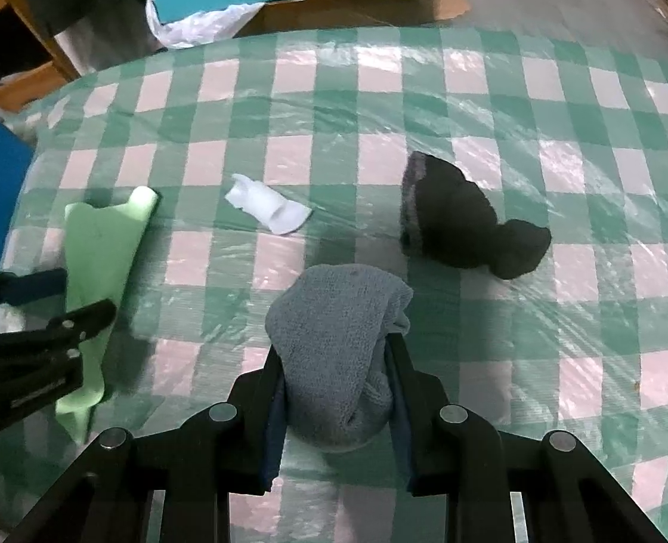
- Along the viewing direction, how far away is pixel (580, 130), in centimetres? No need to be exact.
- 20 cm
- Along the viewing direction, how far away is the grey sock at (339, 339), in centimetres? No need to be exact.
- 10 cm
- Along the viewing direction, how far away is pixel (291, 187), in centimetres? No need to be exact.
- 22 cm
